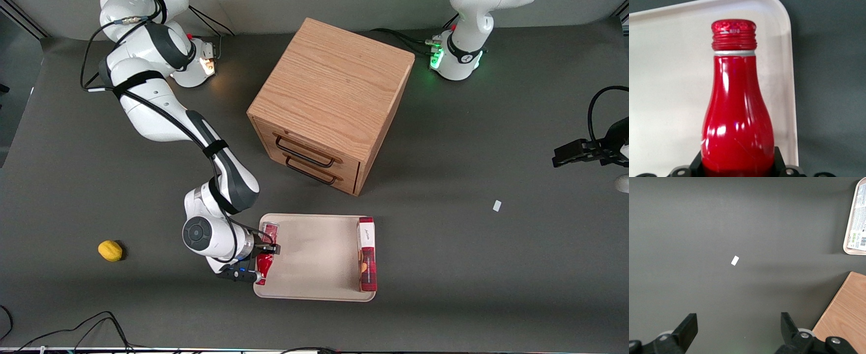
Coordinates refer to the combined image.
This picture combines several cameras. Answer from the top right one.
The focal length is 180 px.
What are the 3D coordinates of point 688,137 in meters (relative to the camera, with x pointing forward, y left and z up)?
(0.213, 0.068, -0.058)

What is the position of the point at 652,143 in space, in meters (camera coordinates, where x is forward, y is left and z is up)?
(0.227, 0.118, -0.069)

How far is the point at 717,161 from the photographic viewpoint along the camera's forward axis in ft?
0.381

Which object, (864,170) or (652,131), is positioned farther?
(652,131)

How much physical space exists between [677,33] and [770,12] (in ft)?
0.336

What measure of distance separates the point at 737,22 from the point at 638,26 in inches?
6.18

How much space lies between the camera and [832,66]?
6.68 inches

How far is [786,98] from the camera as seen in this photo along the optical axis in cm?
18.0

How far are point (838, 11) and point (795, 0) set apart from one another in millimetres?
40

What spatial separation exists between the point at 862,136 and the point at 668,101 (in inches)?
8.19

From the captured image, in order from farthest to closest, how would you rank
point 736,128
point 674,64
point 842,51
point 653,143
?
point 653,143, point 674,64, point 842,51, point 736,128

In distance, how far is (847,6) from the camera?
0.528ft

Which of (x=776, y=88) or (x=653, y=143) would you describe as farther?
(x=653, y=143)

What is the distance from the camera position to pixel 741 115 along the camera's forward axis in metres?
0.114

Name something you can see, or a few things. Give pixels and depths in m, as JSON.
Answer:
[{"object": "tray", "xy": [652, 73], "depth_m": 0.214}, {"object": "bottle", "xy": [735, 121], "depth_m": 0.114}]

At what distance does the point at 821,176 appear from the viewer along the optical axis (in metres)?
0.099

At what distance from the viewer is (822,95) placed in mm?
175

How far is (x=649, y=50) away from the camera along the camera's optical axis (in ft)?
0.694
